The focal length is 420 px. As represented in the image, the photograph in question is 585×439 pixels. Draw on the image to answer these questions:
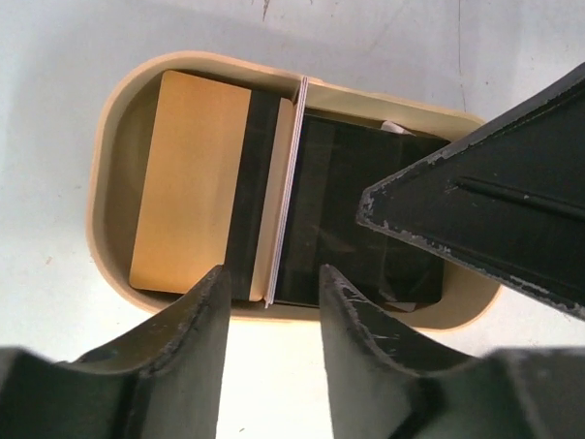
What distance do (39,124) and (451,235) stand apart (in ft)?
0.571

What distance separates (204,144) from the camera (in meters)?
0.165

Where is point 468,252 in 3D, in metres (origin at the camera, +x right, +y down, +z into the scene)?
(0.052, 0.010, 0.125)

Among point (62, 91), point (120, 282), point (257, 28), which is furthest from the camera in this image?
point (257, 28)

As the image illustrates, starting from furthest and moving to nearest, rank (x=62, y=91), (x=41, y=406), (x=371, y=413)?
(x=62, y=91) → (x=371, y=413) → (x=41, y=406)

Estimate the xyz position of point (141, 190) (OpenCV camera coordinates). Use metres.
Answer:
(-0.059, -0.011, 0.161)

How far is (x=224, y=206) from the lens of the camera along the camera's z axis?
0.168m

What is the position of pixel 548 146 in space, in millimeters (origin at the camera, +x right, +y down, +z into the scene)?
(69, -20, 115)

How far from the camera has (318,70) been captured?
216 mm

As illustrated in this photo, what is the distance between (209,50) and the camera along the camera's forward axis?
0.654 ft

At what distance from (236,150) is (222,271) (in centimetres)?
5.6

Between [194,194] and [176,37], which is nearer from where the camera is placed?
[194,194]

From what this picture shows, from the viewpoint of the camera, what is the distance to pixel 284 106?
0.174 metres

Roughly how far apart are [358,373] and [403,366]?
0.014 meters

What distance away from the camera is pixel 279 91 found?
0.178m

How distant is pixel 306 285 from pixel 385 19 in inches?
5.85

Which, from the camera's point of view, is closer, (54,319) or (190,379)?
(190,379)

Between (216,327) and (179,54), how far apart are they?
103 millimetres

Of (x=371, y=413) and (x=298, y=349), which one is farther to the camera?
(x=298, y=349)

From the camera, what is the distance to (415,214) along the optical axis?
13.6 cm

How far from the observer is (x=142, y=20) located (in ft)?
0.624

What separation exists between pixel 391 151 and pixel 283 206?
3.03 inches

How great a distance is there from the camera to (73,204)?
0.602ft
